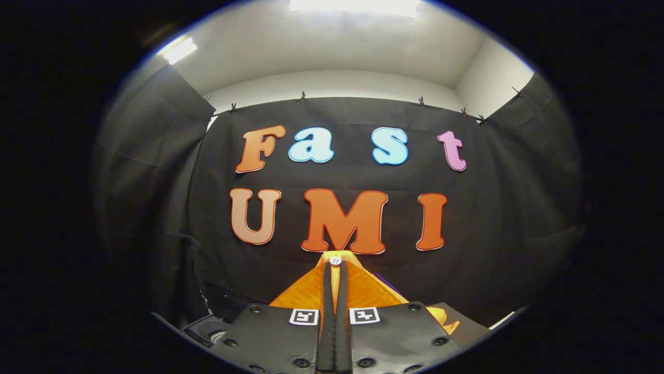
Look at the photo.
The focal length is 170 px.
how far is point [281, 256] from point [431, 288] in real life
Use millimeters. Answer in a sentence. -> The 3D distance between point [431, 288] and point [281, 256] comes to 777 mm.
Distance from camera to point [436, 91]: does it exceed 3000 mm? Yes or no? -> No
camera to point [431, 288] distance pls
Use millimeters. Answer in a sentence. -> The distance from the camera to point [431, 288] is 633 mm.
